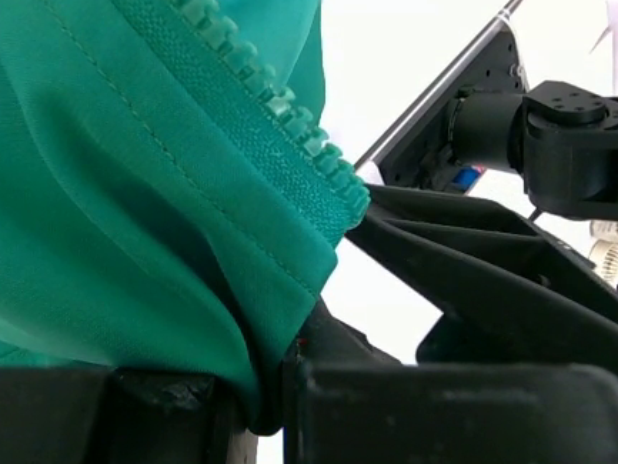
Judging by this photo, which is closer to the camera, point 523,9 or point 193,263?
point 193,263

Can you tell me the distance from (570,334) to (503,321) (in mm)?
14

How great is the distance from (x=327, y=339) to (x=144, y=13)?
0.185 feet

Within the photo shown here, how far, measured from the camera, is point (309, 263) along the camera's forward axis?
87mm

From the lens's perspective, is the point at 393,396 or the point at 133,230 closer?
the point at 393,396

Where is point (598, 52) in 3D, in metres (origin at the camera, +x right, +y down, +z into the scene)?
(0.336, -0.209, 0.645)

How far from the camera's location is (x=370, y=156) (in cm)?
42.3

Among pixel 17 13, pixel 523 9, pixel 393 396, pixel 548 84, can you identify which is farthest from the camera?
pixel 523 9

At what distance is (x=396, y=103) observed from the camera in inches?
16.86

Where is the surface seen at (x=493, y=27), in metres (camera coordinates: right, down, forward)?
(0.163, -0.181, 0.492)

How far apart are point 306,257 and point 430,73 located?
15.64 inches

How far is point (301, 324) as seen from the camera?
9.5 cm

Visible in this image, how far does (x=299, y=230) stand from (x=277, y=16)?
0.146m

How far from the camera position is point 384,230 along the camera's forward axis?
14.6 centimetres

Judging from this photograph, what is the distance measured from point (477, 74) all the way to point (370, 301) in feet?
0.703

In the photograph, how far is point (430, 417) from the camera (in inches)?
1.28

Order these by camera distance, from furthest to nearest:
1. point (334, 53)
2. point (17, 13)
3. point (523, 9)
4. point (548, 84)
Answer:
point (523, 9)
point (548, 84)
point (334, 53)
point (17, 13)

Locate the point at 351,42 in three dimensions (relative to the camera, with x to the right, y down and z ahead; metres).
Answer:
(0.029, -0.129, 0.378)

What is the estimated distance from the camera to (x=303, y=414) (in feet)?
0.109

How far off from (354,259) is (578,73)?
38.5cm

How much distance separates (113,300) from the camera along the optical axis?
85 millimetres

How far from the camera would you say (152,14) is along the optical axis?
74 millimetres

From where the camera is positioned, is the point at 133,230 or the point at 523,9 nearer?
the point at 133,230
